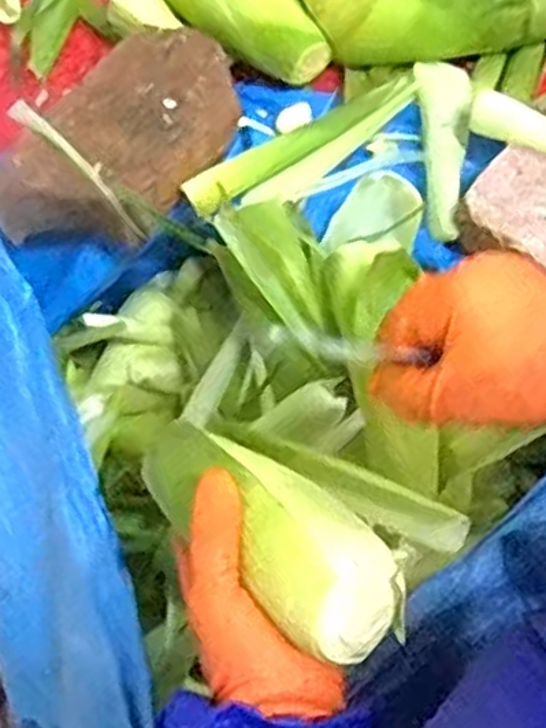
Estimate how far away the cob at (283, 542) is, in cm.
45.5
